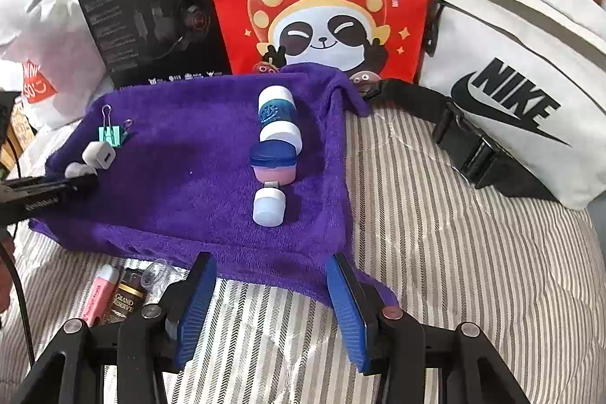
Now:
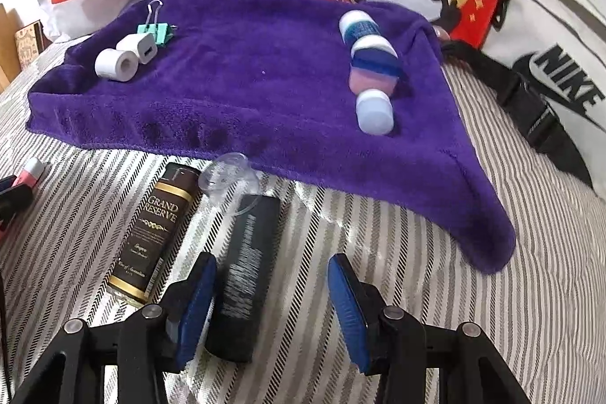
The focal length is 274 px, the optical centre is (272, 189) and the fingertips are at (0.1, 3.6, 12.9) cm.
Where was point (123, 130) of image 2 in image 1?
[90, 242]
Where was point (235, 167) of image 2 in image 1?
[165, 266]
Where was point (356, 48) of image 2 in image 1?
[260, 139]
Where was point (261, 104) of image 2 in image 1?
[186, 209]
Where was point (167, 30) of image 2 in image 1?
[121, 130]
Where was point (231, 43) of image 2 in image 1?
[171, 138]
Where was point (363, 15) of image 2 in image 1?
[276, 91]
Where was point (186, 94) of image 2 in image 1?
[135, 202]
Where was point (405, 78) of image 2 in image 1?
[318, 150]
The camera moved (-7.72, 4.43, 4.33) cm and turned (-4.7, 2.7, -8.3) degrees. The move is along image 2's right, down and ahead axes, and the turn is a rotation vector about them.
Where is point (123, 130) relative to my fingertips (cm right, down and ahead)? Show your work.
Same point in image 1: (90, 242)
Lens distortion: too large to triangulate
Estimated depth ≈ 15.0 cm
Right of the camera ≈ -9.3 cm
Down from the camera ≈ -3.7 cm
From the fingertips = (right, down, depth) − fingertips = (-9.3, -3.7, 15.0) − (0.1, 3.6, 12.9) = (-9.4, -7.3, 2.1) cm
Between the fingers? no
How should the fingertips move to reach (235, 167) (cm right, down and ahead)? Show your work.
Same point in image 1: (165, 266)
Lens distortion: too large to triangulate
Estimated depth ≈ 13.8 cm
Right of the camera = (x − centre x) × depth / focal length = (235 − 272) × 13.8 / 274 = -1.9 cm
Down from the camera = (y − centre y) × depth / focal length = (167 − 189) × 13.8 / 274 = -1.1 cm
From the fingertips = (right, down, depth) − fingertips = (-1.9, -1.1, 13.8) − (0.1, 3.6, 12.9) = (-2.0, -4.7, 0.9) cm
Between the fingers? no
